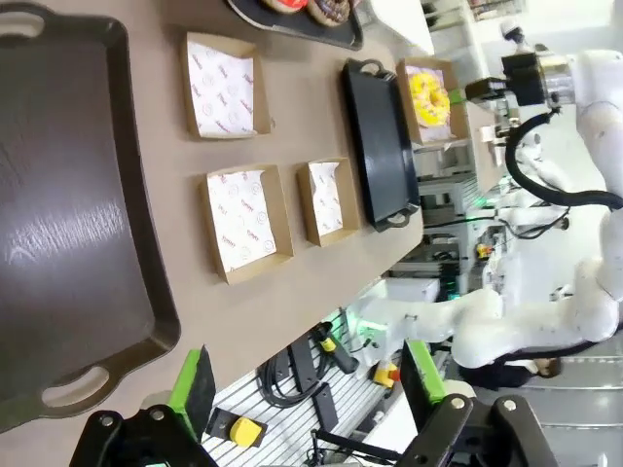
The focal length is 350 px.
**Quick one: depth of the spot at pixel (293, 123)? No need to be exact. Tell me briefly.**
About 23 in from the camera.

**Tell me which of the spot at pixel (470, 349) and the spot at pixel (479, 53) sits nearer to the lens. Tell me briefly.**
the spot at pixel (470, 349)

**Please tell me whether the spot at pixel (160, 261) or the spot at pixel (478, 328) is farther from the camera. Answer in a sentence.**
The spot at pixel (478, 328) is more distant.

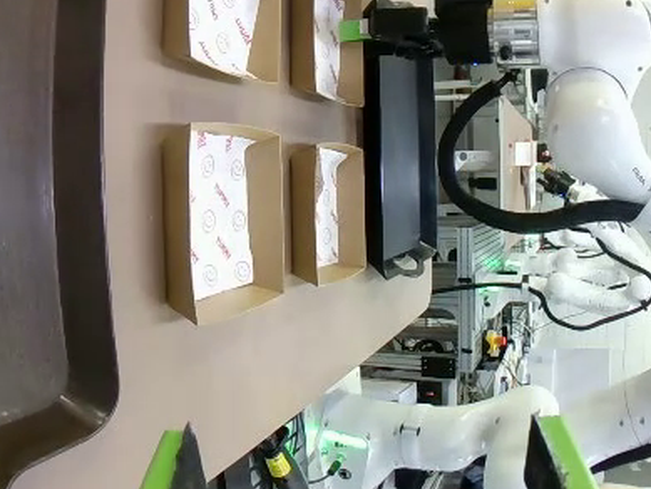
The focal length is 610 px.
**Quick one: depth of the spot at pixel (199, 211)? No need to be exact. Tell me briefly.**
About 19 in from the camera.

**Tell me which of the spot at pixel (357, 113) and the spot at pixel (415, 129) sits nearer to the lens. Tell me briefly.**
the spot at pixel (357, 113)

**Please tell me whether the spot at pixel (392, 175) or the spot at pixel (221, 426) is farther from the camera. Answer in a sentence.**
The spot at pixel (392, 175) is more distant.

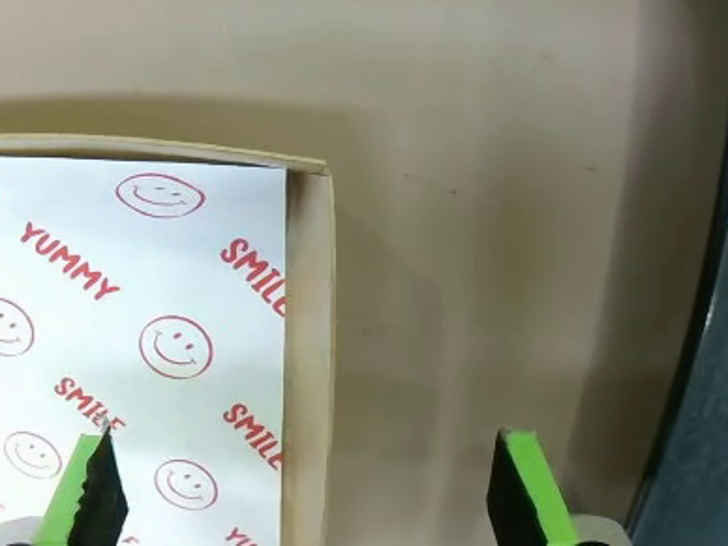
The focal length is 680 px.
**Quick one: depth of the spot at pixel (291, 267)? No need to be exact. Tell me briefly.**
About 6 in from the camera.

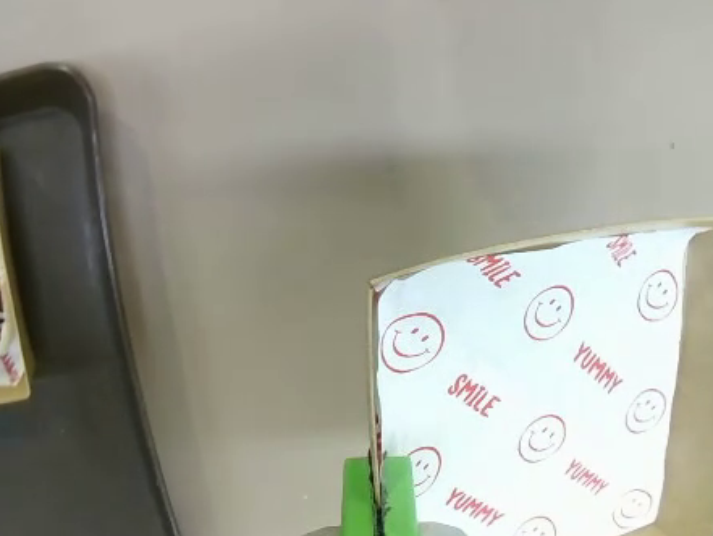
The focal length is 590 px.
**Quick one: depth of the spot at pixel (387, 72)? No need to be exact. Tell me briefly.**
About 12 in from the camera.

